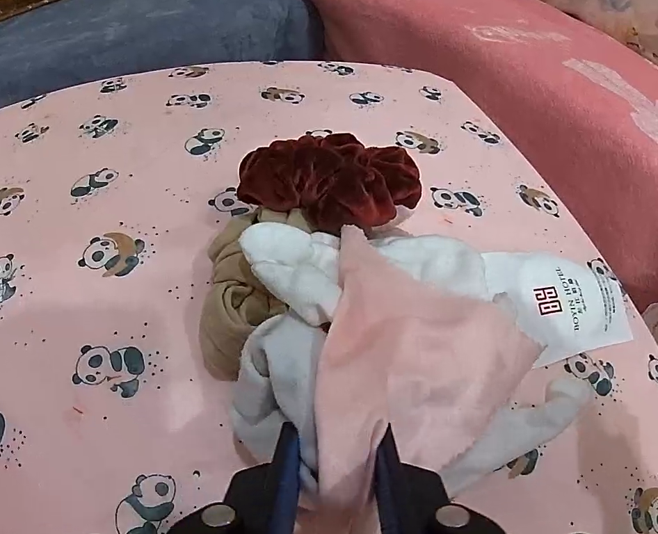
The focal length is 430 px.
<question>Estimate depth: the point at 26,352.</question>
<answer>16.3cm, roughly.</answer>
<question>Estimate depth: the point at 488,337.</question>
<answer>14.1cm, roughly.</answer>
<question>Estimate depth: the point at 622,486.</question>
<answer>15.5cm, roughly.</answer>
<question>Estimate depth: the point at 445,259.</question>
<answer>17.5cm, roughly.</answer>
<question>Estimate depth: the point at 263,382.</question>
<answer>13.4cm, roughly.</answer>
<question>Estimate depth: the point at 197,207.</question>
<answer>23.3cm, roughly.</answer>
